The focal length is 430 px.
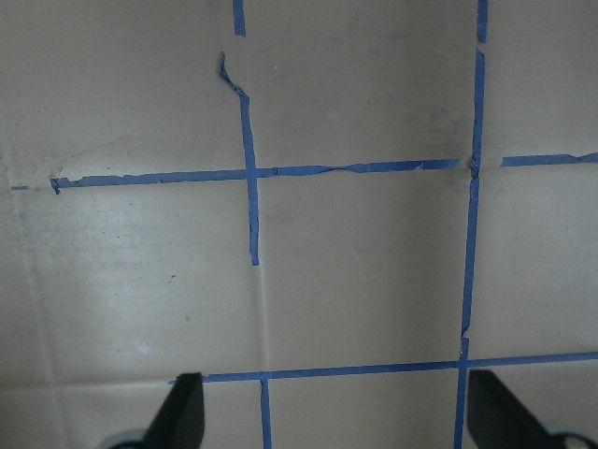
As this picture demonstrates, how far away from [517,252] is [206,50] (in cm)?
39.5

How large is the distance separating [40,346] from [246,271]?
253mm

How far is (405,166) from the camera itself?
45.6cm

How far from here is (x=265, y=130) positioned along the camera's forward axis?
0.442 metres

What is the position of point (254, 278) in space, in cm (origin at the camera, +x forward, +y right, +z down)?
(48.0, -5.6, 6.3)

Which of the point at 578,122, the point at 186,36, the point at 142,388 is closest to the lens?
the point at 186,36

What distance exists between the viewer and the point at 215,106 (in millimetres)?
434

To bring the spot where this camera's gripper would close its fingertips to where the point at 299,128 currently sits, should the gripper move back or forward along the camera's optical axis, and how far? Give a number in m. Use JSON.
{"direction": "forward", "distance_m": 0.283}

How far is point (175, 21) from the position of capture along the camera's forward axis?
1.358 feet

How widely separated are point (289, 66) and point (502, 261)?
315 mm

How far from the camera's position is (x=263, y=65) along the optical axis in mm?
426

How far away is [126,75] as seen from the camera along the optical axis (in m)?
0.424

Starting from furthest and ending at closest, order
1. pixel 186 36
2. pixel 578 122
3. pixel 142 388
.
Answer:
pixel 142 388 > pixel 578 122 > pixel 186 36

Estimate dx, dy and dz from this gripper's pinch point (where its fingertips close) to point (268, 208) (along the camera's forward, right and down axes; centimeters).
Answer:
(30.2, -4.9, -7.4)

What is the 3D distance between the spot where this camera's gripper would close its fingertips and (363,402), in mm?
403

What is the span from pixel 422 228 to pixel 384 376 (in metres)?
0.186

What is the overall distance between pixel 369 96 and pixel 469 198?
0.155 metres

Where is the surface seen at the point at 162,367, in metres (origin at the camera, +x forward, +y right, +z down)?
(0.503, -0.166, 0.170)

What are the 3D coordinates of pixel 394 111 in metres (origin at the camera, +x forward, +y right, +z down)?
(0.442, 0.092, -0.112)

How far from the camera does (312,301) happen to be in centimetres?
49.0

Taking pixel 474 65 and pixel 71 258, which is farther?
pixel 71 258

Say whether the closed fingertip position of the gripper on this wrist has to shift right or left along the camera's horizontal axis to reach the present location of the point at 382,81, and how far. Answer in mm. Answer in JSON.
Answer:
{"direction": "right", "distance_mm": 68}

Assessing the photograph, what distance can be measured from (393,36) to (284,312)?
0.313 meters

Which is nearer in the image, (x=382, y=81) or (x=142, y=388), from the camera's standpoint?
(x=382, y=81)

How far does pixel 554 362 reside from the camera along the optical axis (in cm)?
52.1

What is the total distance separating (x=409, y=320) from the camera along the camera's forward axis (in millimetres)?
500

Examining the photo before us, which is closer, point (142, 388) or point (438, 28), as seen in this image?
point (438, 28)
